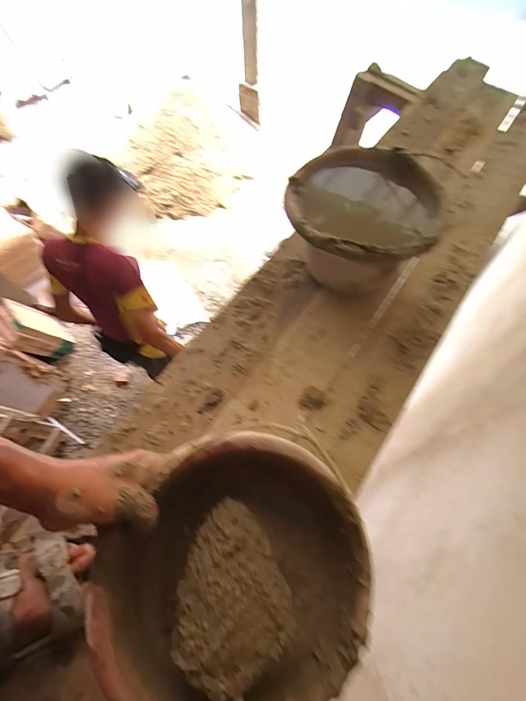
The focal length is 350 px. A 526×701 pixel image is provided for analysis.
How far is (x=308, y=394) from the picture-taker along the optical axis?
559mm

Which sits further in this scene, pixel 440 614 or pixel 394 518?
pixel 394 518

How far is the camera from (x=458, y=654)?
624 mm

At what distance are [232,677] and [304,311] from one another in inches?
19.40

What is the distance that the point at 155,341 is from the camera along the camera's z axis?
1.458 metres

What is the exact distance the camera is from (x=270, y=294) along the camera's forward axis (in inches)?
25.76

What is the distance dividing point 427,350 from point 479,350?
3.763 feet

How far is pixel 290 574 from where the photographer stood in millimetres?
370

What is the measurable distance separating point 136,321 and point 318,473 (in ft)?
3.892

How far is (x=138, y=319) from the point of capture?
4.470 ft

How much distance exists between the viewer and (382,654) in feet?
2.714

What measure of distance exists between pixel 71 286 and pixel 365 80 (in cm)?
125.8

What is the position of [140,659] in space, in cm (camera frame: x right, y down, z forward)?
(-10.8, 27.3, 30.9)

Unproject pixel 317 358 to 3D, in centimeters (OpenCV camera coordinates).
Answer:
(9.2, 1.4, 58.8)

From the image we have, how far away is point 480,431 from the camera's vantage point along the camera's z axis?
3.493ft

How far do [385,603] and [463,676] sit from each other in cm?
33.9

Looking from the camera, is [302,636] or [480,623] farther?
[480,623]

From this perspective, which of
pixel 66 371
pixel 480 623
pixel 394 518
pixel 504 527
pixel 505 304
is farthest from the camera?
pixel 66 371

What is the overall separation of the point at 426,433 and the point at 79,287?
1.600 m

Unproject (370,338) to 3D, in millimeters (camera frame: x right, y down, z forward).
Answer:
(188, -22, 609)

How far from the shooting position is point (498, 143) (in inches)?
34.33

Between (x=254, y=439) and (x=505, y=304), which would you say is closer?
(x=254, y=439)

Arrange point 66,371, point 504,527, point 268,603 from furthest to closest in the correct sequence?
1. point 66,371
2. point 504,527
3. point 268,603
